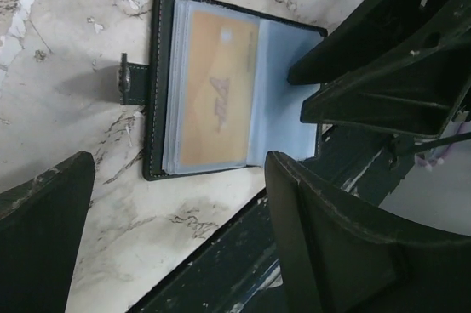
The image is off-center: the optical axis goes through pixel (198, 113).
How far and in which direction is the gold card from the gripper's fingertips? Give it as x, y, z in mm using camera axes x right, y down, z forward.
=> 22, -63, 64
